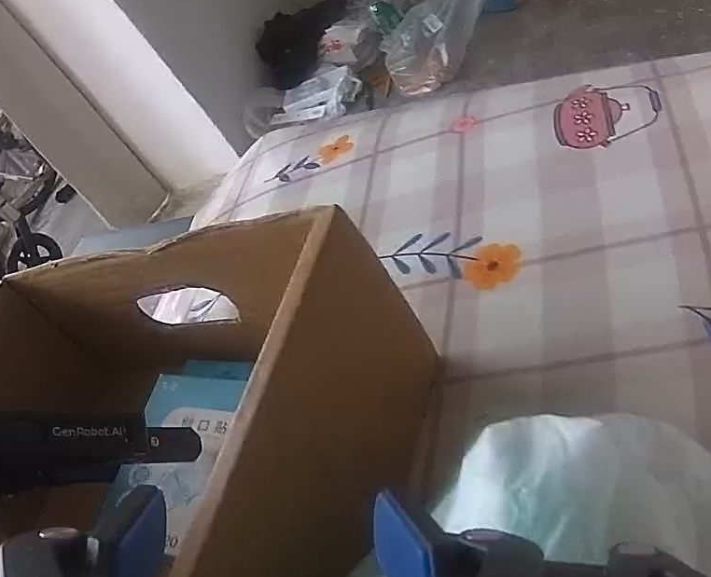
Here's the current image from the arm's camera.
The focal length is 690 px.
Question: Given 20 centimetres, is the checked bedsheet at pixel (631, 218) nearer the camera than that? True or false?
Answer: False.

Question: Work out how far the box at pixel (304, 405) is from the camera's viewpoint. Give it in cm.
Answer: 27.9 centimetres.

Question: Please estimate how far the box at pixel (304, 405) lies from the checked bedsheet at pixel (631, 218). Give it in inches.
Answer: 9.5 inches.

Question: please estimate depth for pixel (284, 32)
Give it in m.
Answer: 2.007 metres.

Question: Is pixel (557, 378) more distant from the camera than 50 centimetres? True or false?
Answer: False.

